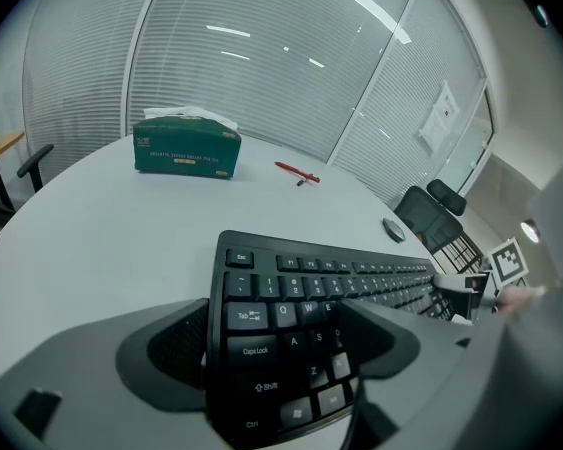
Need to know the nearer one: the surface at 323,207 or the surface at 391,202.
the surface at 323,207
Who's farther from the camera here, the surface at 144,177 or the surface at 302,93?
the surface at 302,93
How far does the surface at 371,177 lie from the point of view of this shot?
91.6 centimeters
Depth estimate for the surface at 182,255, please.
12.0 centimeters
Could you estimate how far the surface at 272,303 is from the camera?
9.7 centimeters
